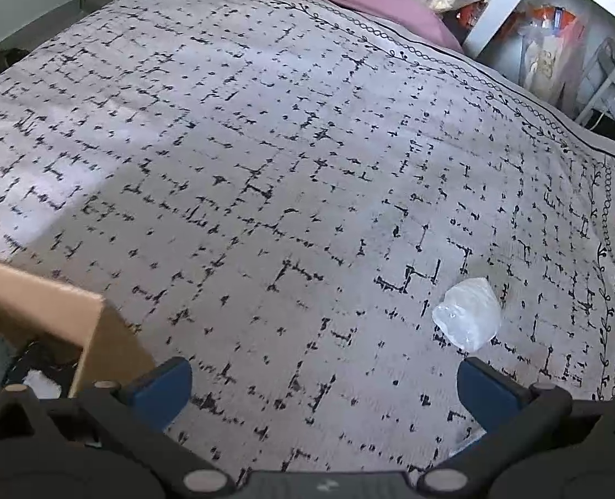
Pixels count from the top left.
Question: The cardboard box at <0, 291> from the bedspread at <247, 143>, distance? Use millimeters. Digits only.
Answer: 233

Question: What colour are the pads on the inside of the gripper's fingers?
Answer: Dark blue

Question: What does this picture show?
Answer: A two-fingered gripper is held over a patterned cloth-covered surface, with a small crumpled item on the cloth, an open box at the left and some clutter in the background.

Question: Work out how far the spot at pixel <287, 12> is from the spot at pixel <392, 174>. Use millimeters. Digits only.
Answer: 302

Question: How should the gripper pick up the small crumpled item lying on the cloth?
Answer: Pinch it gently from both sides and lift it without catching the cloth underneath.

